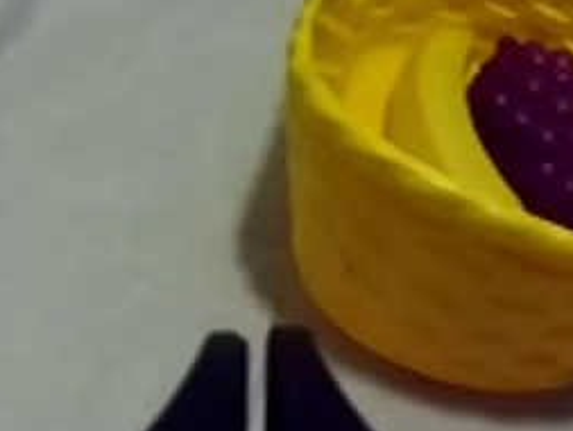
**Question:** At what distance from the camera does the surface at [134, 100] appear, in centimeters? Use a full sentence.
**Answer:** The distance between the lens and the surface at [134, 100] is 38.0 centimeters.

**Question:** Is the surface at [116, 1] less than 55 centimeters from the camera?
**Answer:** yes

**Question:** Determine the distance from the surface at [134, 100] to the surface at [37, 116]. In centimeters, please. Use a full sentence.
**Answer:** The surface at [134, 100] and the surface at [37, 116] are 4.4 centimeters apart.

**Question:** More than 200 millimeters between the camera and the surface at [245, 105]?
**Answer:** yes

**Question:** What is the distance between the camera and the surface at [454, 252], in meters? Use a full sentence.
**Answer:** The surface at [454, 252] lies at roughly 0.247 meters from the camera.

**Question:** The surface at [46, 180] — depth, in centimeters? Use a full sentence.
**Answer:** The surface at [46, 180] appears at a camera distance of 34.0 centimeters.

